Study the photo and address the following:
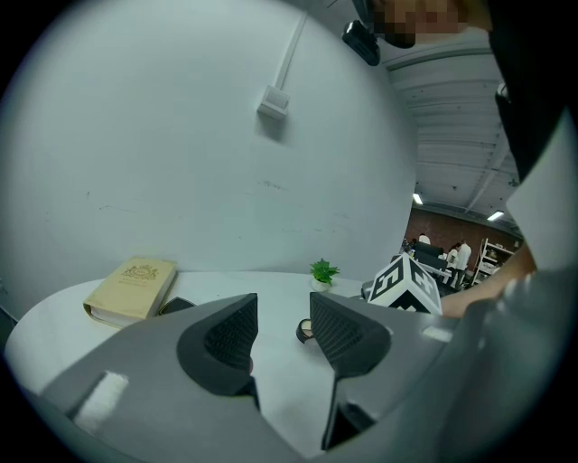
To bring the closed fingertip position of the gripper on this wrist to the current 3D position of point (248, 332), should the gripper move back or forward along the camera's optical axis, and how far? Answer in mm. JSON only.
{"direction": "back", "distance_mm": 31}

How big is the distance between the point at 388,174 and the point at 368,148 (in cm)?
34.8

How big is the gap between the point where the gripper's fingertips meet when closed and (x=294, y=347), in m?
0.22

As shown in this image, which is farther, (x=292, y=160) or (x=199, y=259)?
(x=292, y=160)

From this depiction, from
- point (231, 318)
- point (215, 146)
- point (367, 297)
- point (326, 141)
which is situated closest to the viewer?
point (231, 318)

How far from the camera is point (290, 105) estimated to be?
0.38m

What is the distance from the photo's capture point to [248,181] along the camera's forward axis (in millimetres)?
401

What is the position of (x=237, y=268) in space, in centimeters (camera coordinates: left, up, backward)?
(16.6, -13.5, -45.3)

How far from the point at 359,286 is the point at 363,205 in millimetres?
467

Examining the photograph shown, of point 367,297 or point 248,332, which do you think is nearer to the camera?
point 248,332

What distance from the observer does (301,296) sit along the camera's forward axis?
39.8cm

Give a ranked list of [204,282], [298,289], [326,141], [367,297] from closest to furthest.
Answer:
[367,297] < [204,282] < [298,289] < [326,141]

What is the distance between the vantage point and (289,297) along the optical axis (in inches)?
15.17

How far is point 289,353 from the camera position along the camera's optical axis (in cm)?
20.9

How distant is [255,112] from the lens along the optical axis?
0.34 metres

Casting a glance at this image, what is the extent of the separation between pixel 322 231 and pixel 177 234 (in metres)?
0.56

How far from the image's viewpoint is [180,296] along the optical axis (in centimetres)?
27.2

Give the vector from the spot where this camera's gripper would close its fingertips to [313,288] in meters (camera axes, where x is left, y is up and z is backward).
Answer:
(-0.092, -0.146, -0.329)

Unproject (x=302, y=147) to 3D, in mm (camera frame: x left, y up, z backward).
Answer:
(-68, 302, -456)

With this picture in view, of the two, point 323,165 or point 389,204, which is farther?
point 389,204

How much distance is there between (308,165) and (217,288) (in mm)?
519

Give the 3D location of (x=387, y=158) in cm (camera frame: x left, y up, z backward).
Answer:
(-75.1, 51.6, -78.3)

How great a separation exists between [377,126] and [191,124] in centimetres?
101.3

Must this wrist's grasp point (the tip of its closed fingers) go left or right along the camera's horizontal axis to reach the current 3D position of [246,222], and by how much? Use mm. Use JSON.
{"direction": "left", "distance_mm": 133}

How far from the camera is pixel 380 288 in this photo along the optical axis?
136 millimetres

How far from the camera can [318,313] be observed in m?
0.09

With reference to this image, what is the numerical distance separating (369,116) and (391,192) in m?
0.61
